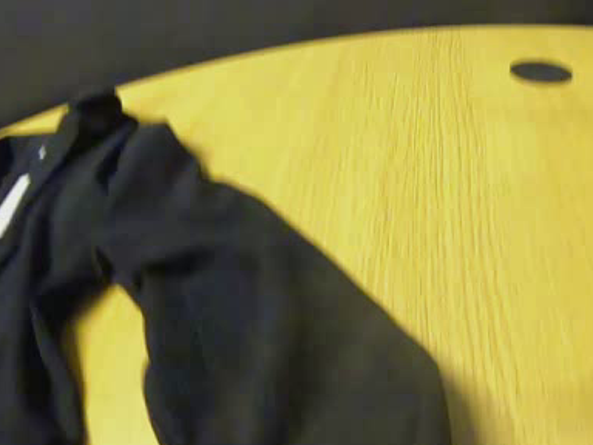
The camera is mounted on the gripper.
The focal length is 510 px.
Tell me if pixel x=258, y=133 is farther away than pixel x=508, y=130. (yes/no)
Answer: Yes
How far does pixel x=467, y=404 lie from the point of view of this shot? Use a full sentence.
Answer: From the viewpoint of this photo, pixel x=467, y=404 is 18.4 cm away.
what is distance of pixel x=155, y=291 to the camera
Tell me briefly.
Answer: The camera depth at pixel x=155, y=291 is 27.3 cm.
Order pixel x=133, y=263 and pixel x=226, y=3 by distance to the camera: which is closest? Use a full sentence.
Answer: Of pixel x=133, y=263 and pixel x=226, y=3, nearest the camera position is pixel x=133, y=263.
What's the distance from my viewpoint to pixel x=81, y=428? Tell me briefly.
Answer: In camera coordinates, pixel x=81, y=428 has a depth of 23.2 cm.
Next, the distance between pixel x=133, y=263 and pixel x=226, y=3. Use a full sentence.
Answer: The vector from pixel x=133, y=263 to pixel x=226, y=3 has a length of 49.9 cm.
